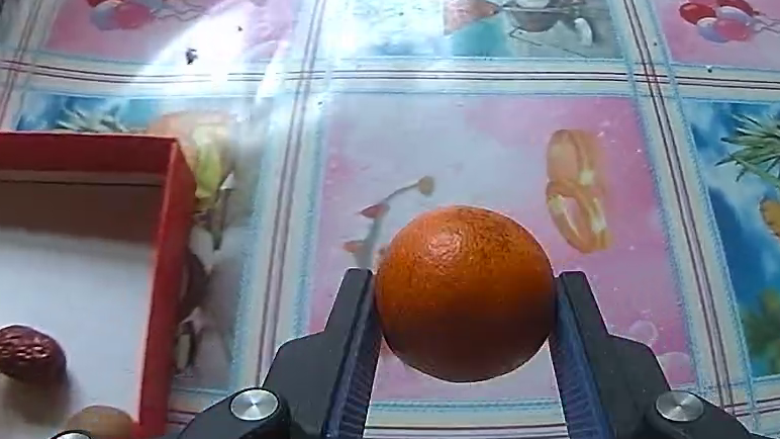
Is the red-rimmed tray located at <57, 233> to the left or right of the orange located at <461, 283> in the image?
Left
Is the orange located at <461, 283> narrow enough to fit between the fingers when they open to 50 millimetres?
Yes
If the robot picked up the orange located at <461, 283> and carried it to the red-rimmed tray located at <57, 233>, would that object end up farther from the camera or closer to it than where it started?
Farther
